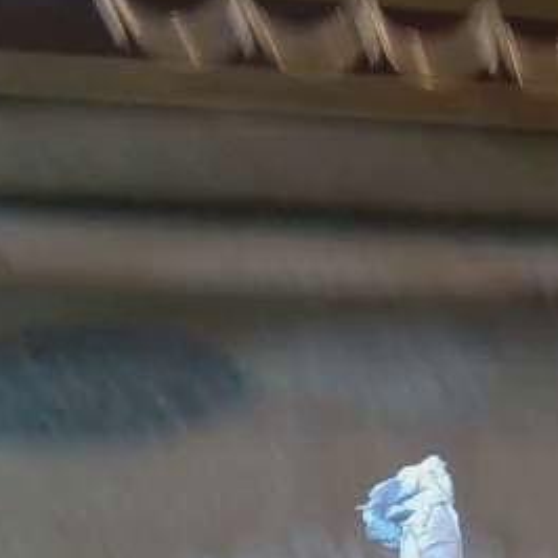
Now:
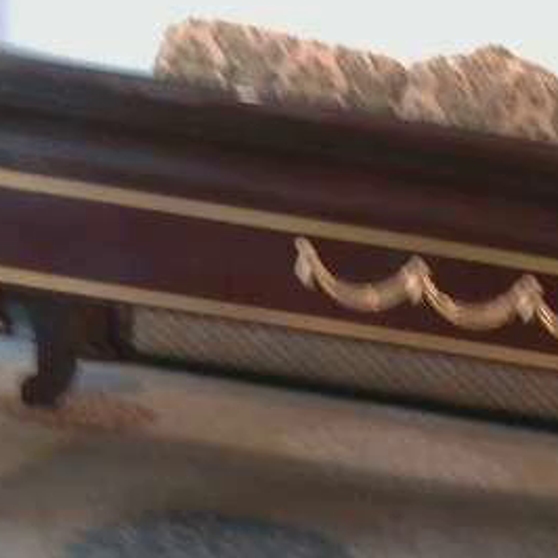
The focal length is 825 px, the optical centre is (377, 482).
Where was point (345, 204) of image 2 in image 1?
out of view
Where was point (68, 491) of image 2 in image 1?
out of view
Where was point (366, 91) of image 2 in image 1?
out of view
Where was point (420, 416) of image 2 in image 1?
[295, 225]
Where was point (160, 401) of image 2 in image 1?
[7, 238]
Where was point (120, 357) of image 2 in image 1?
out of view
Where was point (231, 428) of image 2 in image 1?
[90, 256]
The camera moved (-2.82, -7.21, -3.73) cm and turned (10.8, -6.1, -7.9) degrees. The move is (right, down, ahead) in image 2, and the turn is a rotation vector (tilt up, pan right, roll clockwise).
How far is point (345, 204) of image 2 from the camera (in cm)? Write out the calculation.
Match in image 1: out of view, so can't triangulate
Estimated depth: about 78.2 cm
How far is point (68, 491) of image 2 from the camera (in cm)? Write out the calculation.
Match in image 1: out of view, so can't triangulate
Estimated depth: about 116.3 cm
